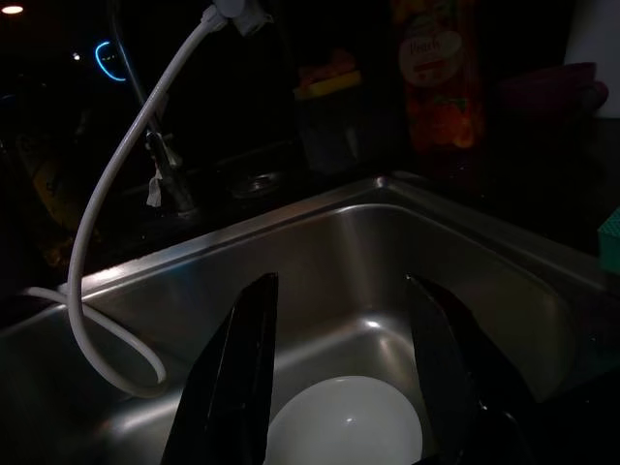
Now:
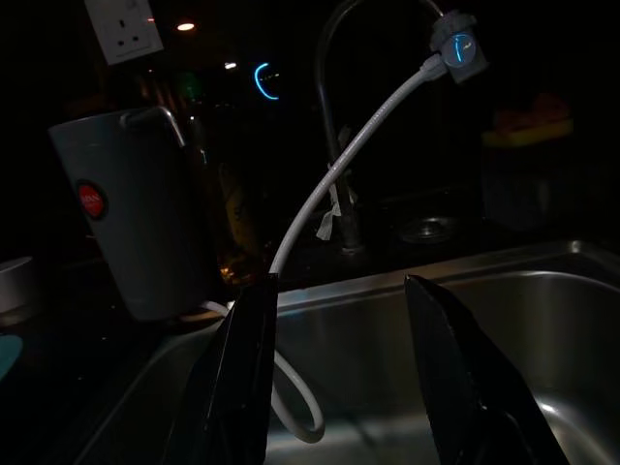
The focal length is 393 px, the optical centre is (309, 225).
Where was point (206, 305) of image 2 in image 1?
[28, 292]
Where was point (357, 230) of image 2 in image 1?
[186, 192]
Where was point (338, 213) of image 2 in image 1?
[160, 176]
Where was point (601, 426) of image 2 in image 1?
[410, 326]
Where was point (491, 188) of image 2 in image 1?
[308, 139]
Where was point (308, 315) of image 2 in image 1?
[145, 282]
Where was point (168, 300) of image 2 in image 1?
out of view
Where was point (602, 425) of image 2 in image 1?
[411, 325]
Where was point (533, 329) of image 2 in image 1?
[353, 258]
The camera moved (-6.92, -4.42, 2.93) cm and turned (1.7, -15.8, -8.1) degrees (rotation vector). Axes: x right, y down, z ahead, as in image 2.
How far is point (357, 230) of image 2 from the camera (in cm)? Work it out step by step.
In image 1: (186, 192)
Lens distortion: small
With the camera's turn undone = (186, 192) rotated by (-1.7, 15.8, 8.1) degrees = (303, 196)
Parallax in x = 303 - 357 = -54 px
Pixels from centre = 303 - 309 = -6 px
Depth = (focal length × move right - pixels from centre × move ahead) / parallax = (393 × (-6.92) - (-6) × 2.93) / (-54) = (-2719.56 - (-17.58)) / (-54) = -2701.98 / (-54) = 50.0 cm
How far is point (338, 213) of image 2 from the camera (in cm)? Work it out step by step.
In image 1: (160, 176)
Lens distortion: small
With the camera's turn undone = (160, 176) rotated by (-1.7, 15.8, 8.1) degrees = (282, 179)
Parallax in x = 282 - 338 = -56 px
Pixels from centre = 282 - 309 = -27 px
Depth = (focal length × move right - pixels from centre × move ahead) / parallax = (393 × (-6.92) - (-27) × 2.93) / (-56) = (-2719.56 - (-79.11)) / (-56) = -2640.45 / (-56) = 47.2 cm
